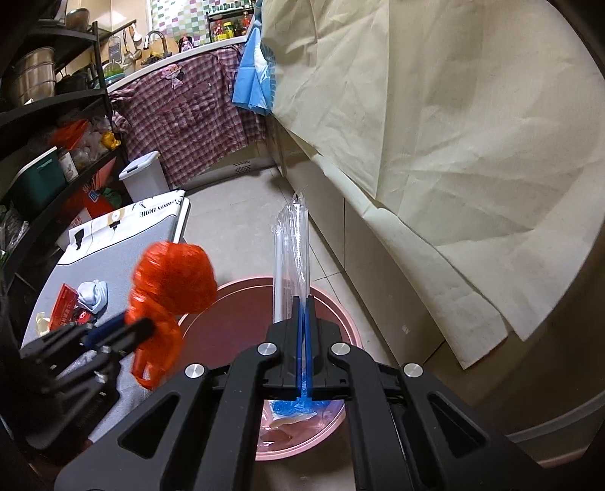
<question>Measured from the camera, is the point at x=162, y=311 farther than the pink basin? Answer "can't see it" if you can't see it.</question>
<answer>No.</answer>
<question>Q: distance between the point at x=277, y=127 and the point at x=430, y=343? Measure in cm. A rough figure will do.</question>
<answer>~87 centimetres</answer>
